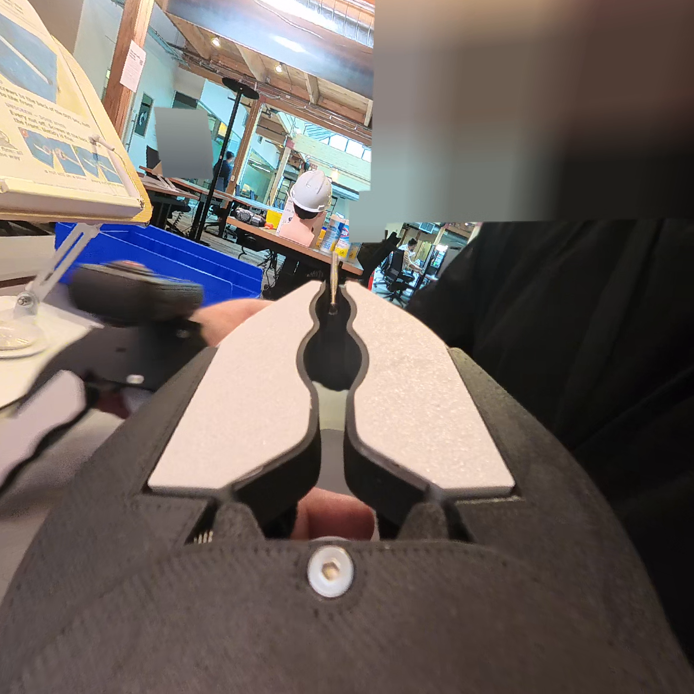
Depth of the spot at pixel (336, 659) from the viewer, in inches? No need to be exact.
2
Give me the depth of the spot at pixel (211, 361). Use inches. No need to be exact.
4
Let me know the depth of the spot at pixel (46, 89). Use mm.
350
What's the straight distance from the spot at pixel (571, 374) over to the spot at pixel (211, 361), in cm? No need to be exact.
26
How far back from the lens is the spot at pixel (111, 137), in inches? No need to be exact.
17
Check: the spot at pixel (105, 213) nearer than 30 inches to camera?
yes
